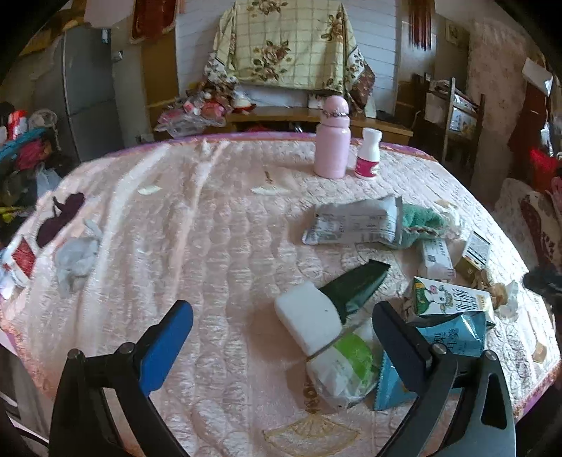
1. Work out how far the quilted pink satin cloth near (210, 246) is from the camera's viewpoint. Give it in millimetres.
Somewhere near 278 millimetres.
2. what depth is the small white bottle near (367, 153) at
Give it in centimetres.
39.1 centimetres, roughly.
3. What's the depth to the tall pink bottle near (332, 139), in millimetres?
It's 365 millimetres away.
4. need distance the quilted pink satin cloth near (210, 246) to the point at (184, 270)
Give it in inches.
~2.0 inches
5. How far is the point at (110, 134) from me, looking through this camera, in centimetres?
About 119.7 centimetres.
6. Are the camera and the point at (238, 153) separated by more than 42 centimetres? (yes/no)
yes
